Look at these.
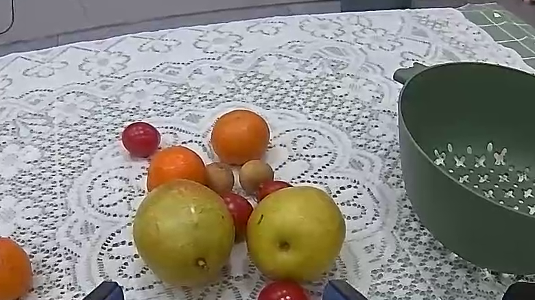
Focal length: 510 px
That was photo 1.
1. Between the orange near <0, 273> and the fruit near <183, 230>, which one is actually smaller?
orange
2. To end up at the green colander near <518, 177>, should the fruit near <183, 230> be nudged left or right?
right
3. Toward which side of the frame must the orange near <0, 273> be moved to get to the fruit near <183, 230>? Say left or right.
right
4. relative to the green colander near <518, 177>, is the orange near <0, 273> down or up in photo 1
down
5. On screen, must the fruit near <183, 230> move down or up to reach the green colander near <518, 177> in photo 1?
up
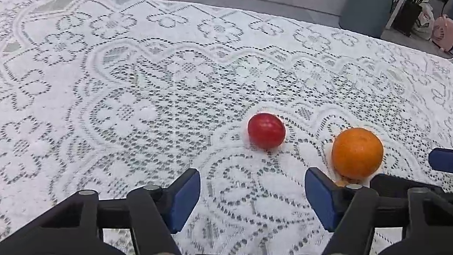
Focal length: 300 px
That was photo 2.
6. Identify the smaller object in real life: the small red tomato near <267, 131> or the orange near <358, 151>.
small red tomato
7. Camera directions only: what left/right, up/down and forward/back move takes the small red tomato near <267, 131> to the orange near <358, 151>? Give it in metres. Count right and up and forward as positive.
+0.076, -0.017, -0.008
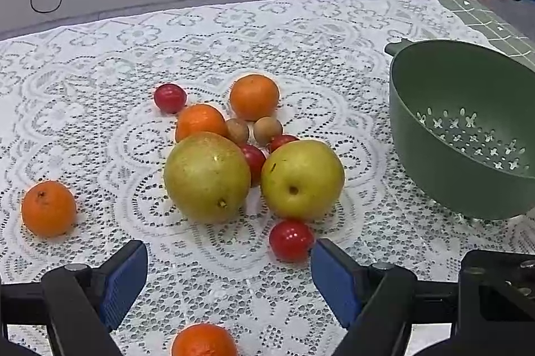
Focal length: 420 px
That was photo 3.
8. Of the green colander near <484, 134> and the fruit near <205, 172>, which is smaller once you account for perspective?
fruit
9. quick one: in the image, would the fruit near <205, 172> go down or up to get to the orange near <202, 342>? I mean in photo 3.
down
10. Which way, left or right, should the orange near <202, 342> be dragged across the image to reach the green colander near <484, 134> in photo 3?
right
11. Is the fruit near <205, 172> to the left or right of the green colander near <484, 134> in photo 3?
left
